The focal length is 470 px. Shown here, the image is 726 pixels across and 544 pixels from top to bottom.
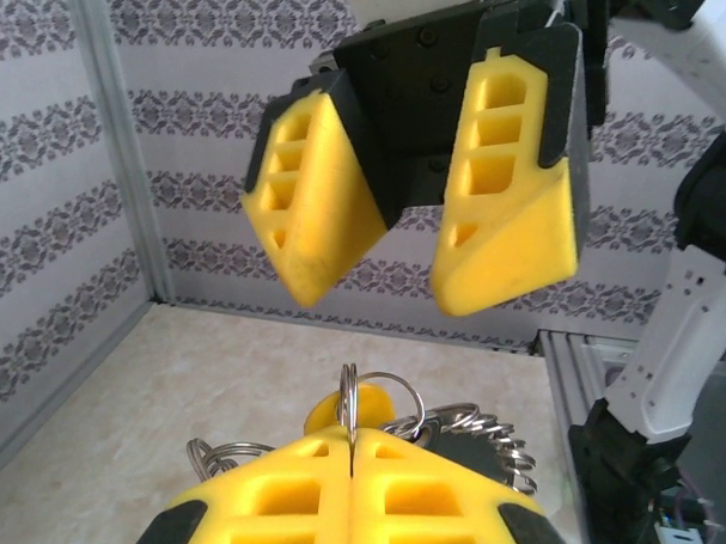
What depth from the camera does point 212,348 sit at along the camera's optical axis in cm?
77.5

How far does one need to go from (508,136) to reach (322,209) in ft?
0.180

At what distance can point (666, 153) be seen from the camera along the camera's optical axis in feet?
2.122

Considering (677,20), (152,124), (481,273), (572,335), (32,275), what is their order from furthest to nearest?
(572,335) → (152,124) → (32,275) → (677,20) → (481,273)

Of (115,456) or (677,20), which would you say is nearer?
(677,20)

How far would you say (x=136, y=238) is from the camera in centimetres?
85.9

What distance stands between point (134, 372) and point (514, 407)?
0.582m

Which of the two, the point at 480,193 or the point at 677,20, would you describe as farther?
the point at 677,20

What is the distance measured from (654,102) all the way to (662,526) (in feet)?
1.695

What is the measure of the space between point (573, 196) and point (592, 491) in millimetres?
560

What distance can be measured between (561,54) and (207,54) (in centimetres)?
69.5

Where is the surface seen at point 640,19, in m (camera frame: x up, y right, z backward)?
(0.119, 0.131, -0.226)

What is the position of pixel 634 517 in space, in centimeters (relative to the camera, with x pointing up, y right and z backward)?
(-26.5, 29.4, -50.8)

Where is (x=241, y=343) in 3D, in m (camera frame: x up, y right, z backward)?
(-0.121, -0.206, -0.786)

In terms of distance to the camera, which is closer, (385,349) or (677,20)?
(677,20)

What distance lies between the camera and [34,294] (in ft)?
2.143

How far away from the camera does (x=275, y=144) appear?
14.5cm

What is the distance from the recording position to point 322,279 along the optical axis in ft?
0.454

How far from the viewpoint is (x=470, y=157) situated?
0.110m

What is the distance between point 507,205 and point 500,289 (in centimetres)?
2.0

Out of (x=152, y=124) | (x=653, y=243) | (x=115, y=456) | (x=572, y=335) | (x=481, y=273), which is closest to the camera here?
(x=481, y=273)

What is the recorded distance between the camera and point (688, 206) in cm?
38.4

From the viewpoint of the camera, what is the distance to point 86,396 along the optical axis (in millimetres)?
677
